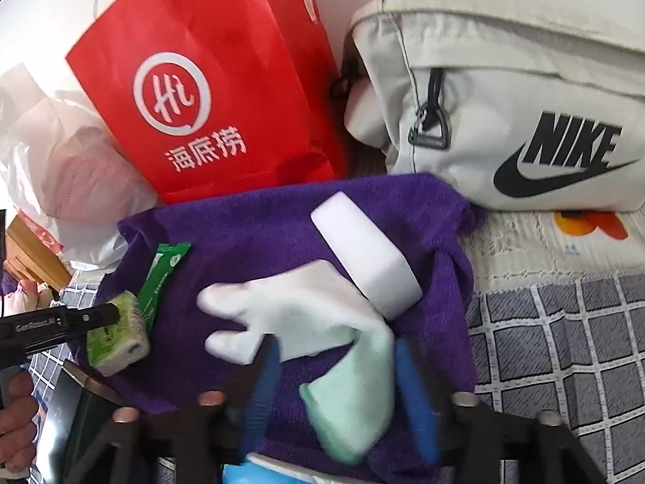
For the purple towel located at (247, 236) to get to the grey Nike bag located at (530, 109), it must be dragged across the image to the right.
Relative to the white sponge, the purple towel located at (247, 236) is on the left in the image.
Pushing the purple towel located at (247, 236) to the white sponge moves it, in depth from the camera, closer
With the grey Nike bag located at (530, 109) as reference, camera depth of the purple towel located at (247, 236): farther.
Looking at the image, the purple towel located at (247, 236) is positioned relative to the grey Nike bag located at (530, 109) in this vertical direction: down.
The answer for where the white sponge is vertically in the image relative to the grey Nike bag located at (530, 109) is down.
